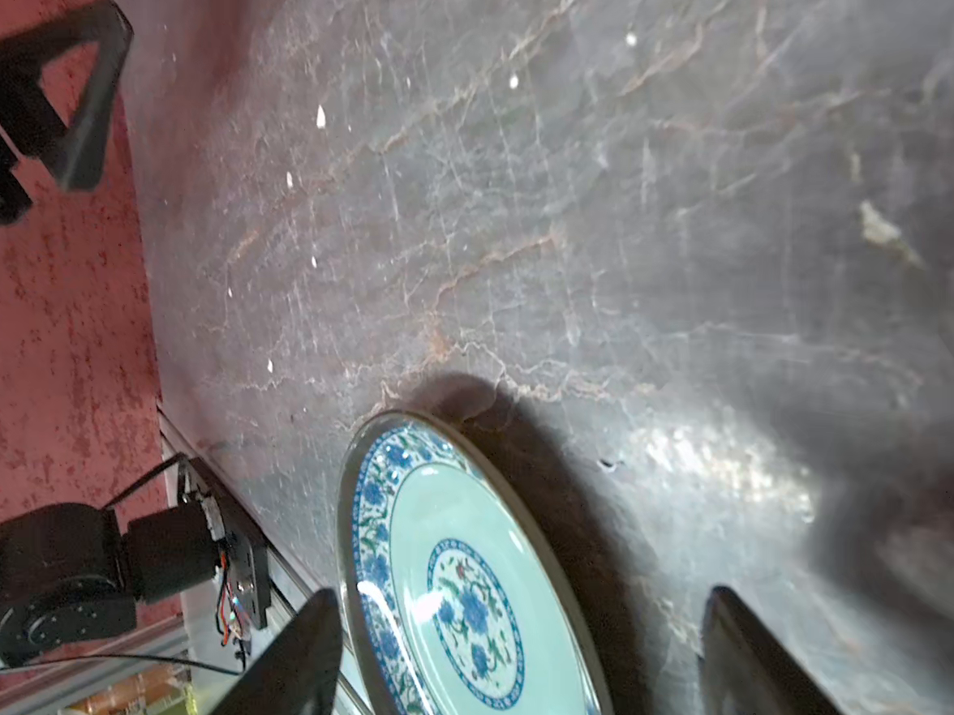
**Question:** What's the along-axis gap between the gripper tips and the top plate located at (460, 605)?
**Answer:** ~6.9 cm

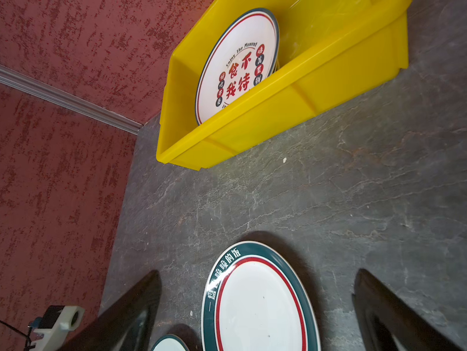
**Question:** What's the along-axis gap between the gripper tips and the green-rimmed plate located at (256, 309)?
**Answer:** ~8.9 cm

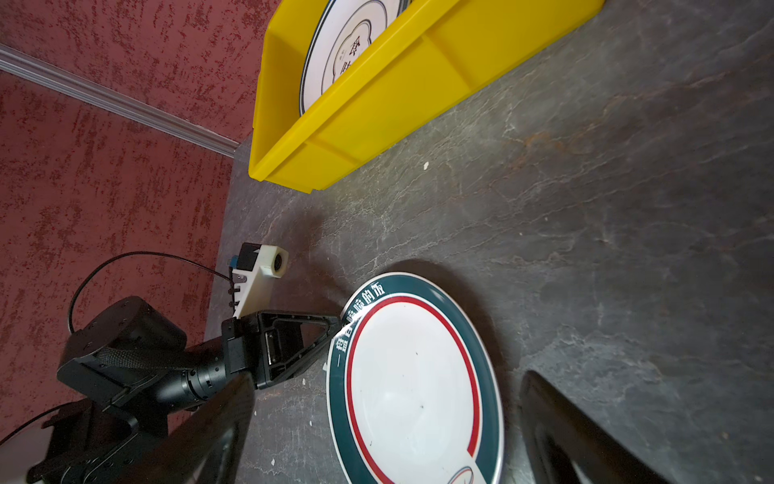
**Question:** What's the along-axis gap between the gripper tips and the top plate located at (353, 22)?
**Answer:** ~33.6 cm

